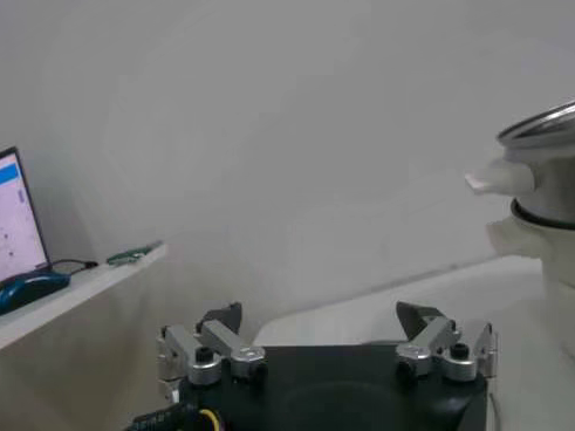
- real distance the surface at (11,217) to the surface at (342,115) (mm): 659
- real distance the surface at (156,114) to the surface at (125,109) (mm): 64
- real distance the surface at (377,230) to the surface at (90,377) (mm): 736
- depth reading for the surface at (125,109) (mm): 741
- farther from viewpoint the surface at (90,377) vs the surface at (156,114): surface at (90,377)
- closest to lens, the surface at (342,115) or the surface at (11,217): surface at (342,115)
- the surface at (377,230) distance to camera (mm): 680
